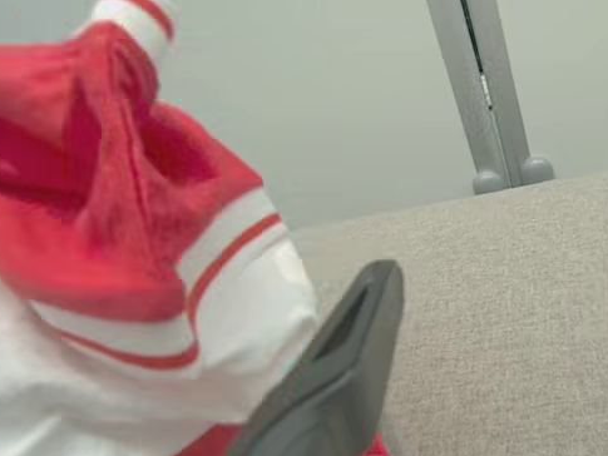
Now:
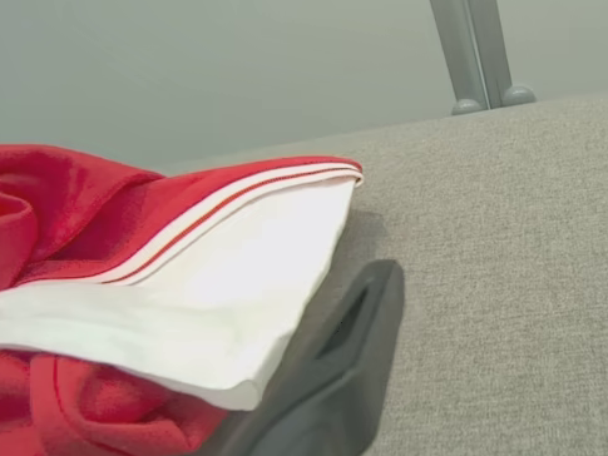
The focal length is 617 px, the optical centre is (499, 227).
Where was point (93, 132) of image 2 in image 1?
hidden
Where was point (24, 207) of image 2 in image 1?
moved
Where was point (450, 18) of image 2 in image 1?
[470, 97]
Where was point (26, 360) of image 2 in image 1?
moved
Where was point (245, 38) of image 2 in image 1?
[276, 122]
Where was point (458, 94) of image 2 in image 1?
[479, 168]
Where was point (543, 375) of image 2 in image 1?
out of view
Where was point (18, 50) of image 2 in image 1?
hidden
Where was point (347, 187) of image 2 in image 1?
hidden
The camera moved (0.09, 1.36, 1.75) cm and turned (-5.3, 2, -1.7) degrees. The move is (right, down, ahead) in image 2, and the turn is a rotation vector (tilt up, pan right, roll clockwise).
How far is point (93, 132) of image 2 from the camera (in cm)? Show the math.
Match in image 1: hidden, so can't triangulate
Estimated depth ~ 76.8 cm
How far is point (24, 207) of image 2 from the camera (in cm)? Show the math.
Match in image 1: it moved, so can't triangulate
Estimated depth ~ 24.8 cm
